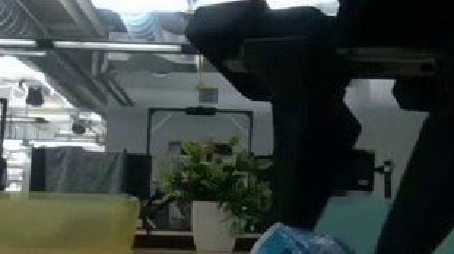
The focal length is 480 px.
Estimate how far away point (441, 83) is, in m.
0.135
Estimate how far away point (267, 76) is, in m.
0.175
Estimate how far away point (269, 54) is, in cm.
17.1
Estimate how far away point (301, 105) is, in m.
0.168
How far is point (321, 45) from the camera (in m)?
0.182
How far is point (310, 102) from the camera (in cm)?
17.1
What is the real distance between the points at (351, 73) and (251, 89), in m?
0.059
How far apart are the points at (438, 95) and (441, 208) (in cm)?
3.2
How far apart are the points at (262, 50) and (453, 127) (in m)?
0.072
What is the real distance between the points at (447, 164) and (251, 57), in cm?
8.2
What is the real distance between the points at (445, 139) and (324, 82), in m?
0.058
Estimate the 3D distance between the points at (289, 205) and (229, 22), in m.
0.076
